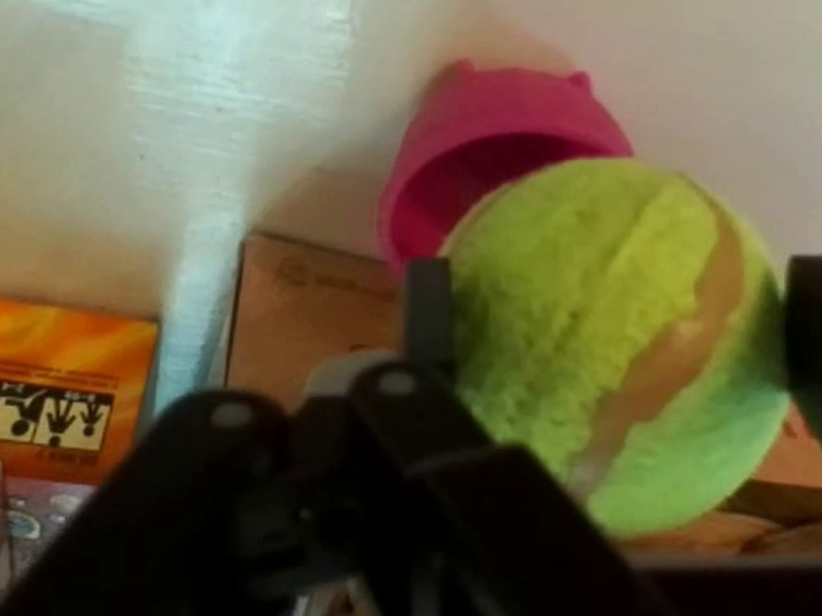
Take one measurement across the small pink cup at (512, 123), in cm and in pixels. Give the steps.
True size ≈ 5.0 cm
Opposite edges: (383, 189), (592, 83)
Size in pixels = √((592 - 383)² + (189 - 83)²) = 234 px
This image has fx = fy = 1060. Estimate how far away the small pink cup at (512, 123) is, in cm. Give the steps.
Distance from the camera = focal length × true size / size in pixels = 1060 × 5.0 / 234 = 22.6 cm
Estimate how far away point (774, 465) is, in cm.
25.6
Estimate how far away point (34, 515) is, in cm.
26.1
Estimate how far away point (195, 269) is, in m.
0.28
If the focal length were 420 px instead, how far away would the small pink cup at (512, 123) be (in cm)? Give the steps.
Distance from the camera = focal length × true size / size in pixels = 420 × 5.0 / 234 = 9.0 cm
